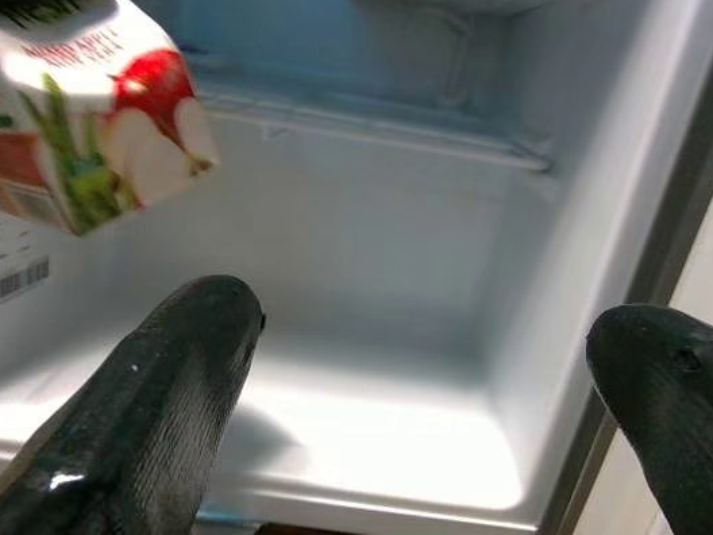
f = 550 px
Q: please estimate depth for the point at (539, 389)
Answer in m. No need to be exact. Number only.
A: 0.32
Q: Quick one: the point at (12, 285) or the carton at (68, 107), which is farther out from the camera?
A: point at (12, 285)
Q: Quick sanity check: the point at (609, 388) more than 0.2 metres out from the camera?
A: Nope
